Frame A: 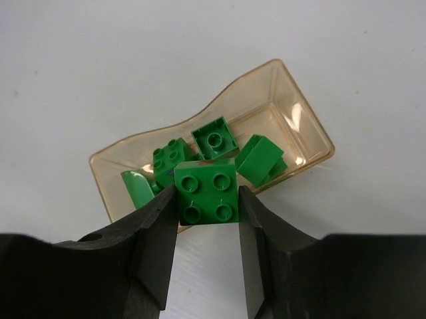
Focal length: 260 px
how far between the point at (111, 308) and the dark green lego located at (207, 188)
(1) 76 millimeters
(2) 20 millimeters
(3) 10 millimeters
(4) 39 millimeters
(1) 76 millimeters
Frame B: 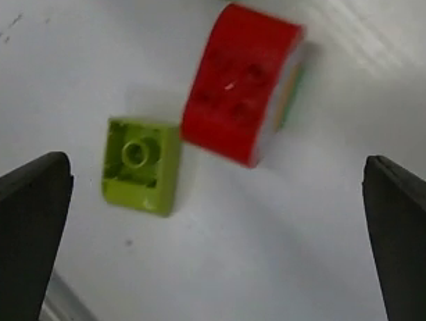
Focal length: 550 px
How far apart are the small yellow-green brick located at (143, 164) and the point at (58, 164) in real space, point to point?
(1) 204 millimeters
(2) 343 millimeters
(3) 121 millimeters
(3) 121 millimeters
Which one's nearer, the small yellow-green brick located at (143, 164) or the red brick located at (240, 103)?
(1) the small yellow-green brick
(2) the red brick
(2) the red brick
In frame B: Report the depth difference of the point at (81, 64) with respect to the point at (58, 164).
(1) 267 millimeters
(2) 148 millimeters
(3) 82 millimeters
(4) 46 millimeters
(2) 148 millimeters
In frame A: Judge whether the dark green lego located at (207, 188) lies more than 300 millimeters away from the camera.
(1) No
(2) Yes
(1) No
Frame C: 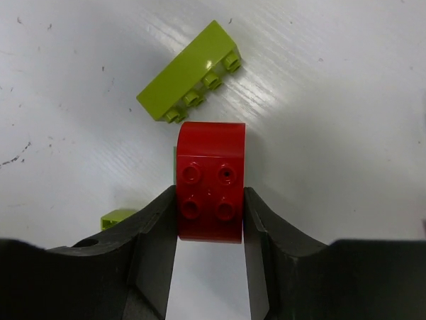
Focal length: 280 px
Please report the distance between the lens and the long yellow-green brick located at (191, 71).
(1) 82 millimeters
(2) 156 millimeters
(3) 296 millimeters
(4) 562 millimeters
(2) 156 millimeters
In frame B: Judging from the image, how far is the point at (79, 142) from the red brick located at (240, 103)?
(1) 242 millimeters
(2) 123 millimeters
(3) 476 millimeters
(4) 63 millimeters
(2) 123 millimeters
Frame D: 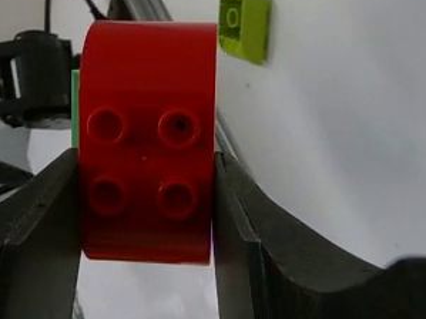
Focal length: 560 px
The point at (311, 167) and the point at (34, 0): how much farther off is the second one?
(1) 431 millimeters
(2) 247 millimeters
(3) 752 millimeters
(1) 431 millimeters
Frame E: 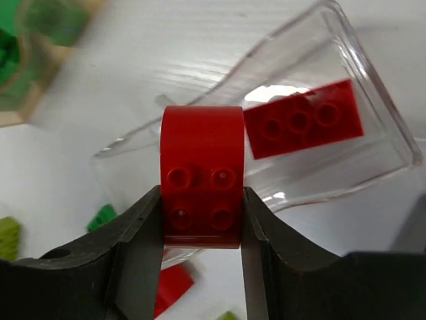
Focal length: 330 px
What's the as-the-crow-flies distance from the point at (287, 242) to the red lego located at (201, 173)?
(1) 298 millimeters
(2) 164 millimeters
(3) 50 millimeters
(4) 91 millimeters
(3) 50 millimeters
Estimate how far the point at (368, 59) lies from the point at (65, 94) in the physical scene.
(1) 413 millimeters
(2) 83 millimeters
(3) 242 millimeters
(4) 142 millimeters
(3) 242 millimeters
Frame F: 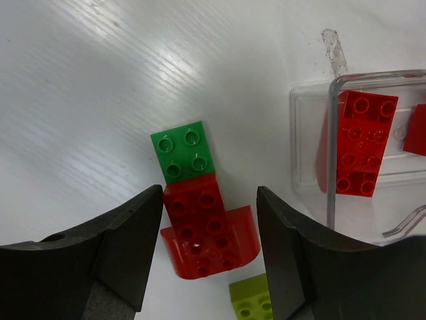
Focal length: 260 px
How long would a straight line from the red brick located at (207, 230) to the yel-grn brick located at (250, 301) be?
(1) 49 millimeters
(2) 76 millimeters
(2) 76 millimeters
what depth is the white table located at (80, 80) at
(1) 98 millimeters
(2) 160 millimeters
(2) 160 millimeters
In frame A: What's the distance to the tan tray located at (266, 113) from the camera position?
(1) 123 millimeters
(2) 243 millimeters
(2) 243 millimeters
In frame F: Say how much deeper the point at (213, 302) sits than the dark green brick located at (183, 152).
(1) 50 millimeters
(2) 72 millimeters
(1) 50 millimeters
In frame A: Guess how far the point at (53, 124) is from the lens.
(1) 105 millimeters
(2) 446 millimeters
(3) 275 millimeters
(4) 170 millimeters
(3) 275 millimeters
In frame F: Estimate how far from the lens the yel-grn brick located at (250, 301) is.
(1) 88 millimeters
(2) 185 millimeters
(2) 185 millimeters
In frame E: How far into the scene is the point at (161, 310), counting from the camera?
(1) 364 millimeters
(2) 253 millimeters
(2) 253 millimeters
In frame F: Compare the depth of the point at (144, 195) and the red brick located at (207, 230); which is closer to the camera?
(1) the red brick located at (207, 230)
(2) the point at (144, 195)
(2) the point at (144, 195)
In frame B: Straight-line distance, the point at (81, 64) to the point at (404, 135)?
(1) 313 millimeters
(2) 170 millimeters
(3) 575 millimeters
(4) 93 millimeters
(2) 170 millimeters
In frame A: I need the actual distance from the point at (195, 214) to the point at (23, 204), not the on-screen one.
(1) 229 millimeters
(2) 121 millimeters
(1) 229 millimeters
